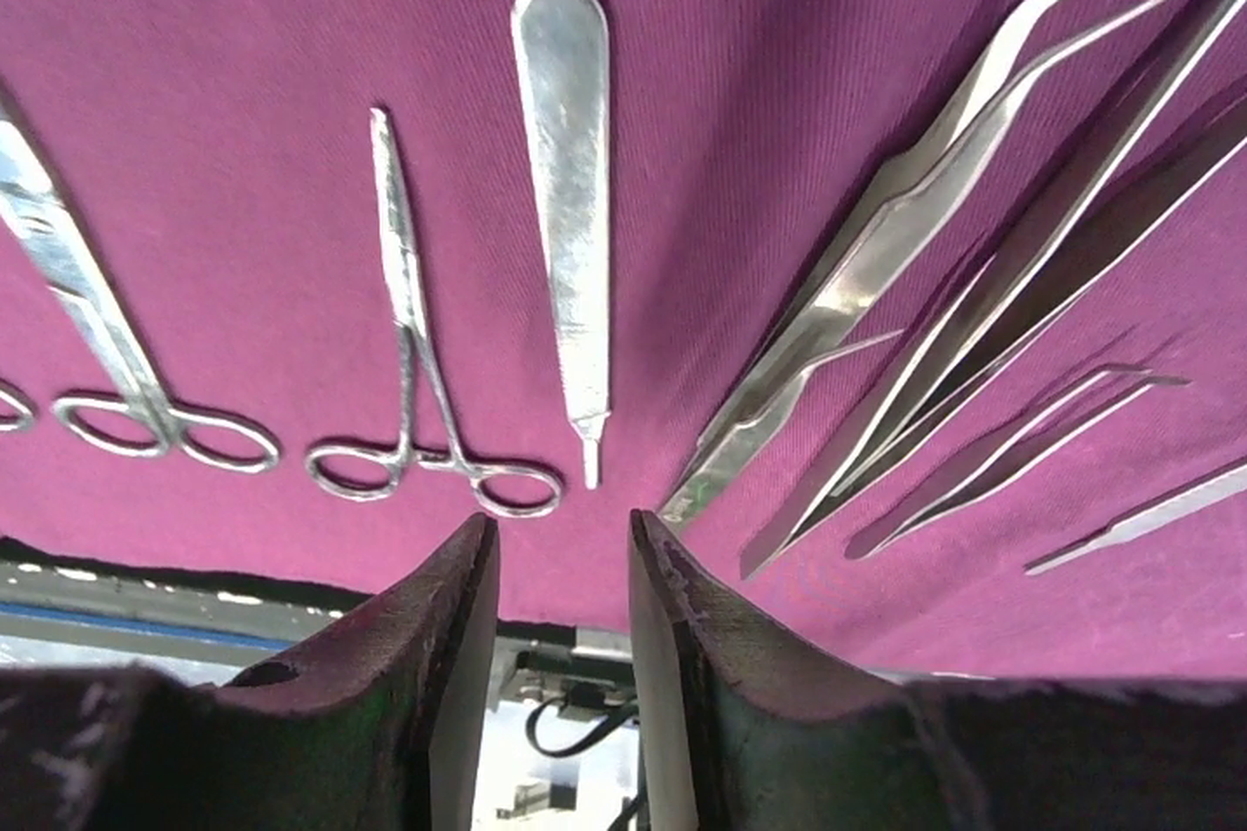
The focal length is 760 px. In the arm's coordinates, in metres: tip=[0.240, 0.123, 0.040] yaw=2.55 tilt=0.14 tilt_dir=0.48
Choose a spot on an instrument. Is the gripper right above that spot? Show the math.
Instrument: at (394, 457)
Spot straight below the gripper: (571, 417)
Error right in the picture ≈ -0.043 m
Error up in the picture ≈ -0.023 m
Picture right, in the arm's axes = (cos(yaw), sin(yaw)) = (cos(2.55), sin(2.55)) = (-0.830, 0.558)
Picture up, in the arm's axes = (-sin(yaw), cos(yaw)) = (-0.558, -0.830)
Move = error right * picture right + error up * picture up = -0.043 * (-0.830, 0.558) + (-0.023) * (-0.558, -0.830) = (0.049, -0.005) m
Goal = tip + move = (0.240, 0.123) + (0.049, -0.005) = (0.289, 0.118) m
Distance to move = sqrt(0.049^2 + (-0.005)^2) = 0.049 m
Lined up (within 0.02 m)? 0.049 >= 0.02, so no
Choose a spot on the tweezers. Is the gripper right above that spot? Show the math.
Tweezers: at (927, 359)
Spot straight below the gripper: (571, 417)
Error right in the picture ≈ 0.061 m
Error up in the picture ≈ 0.034 m
Picture right, in the arm's axes = (cos(yaw), sin(yaw)) = (cos(2.55), sin(2.55)) = (-0.830, 0.558)
Picture up, in the arm's axes = (-sin(yaw), cos(yaw)) = (-0.558, -0.830)
Move = error right * picture right + error up * picture up = 0.061 * (-0.830, 0.558) + 0.034 * (-0.558, -0.830) = (-0.070, 0.006) m
Goal = tip + move = (0.240, 0.123) + (-0.070, 0.006) = (0.170, 0.129) m
Distance to move = sqrt((-0.070)^2 + 0.006^2) = 0.070 m
Lined up (within 0.02 m)? 0.070 >= 0.02, so no
